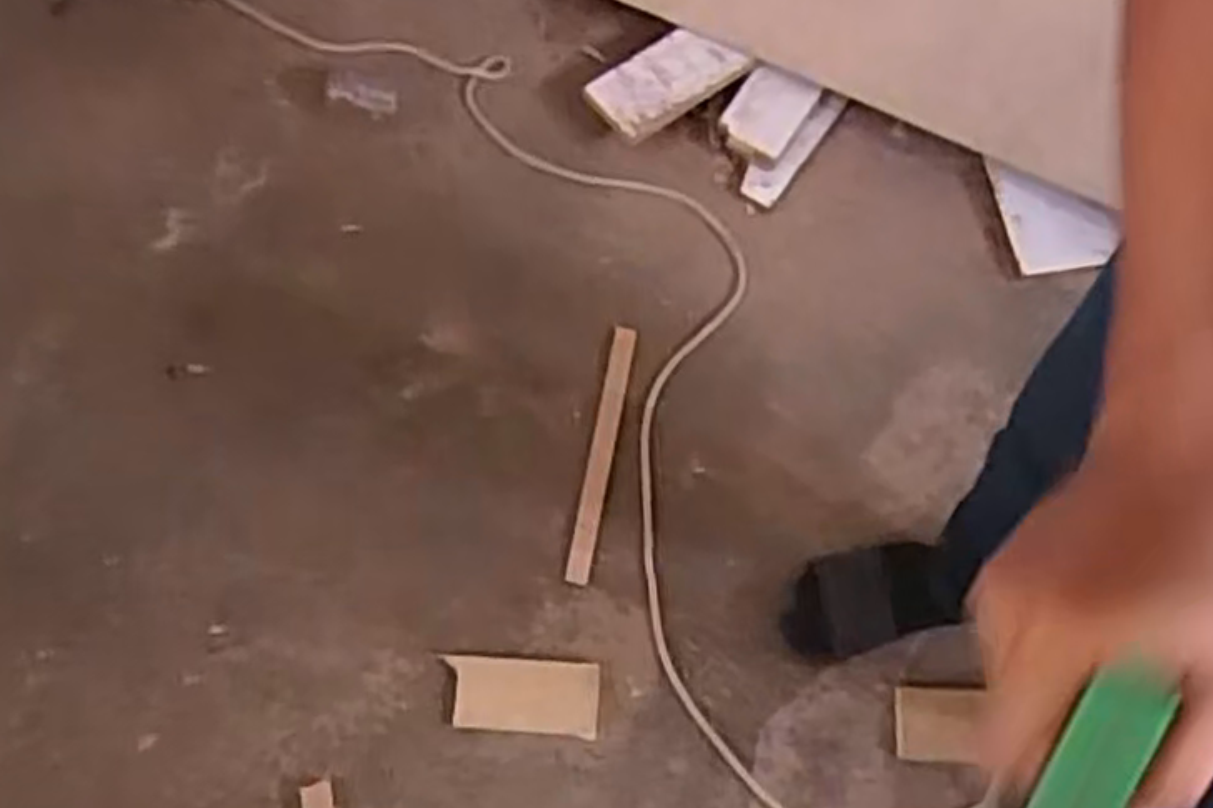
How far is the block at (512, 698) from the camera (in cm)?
133.9
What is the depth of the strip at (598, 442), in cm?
143.9
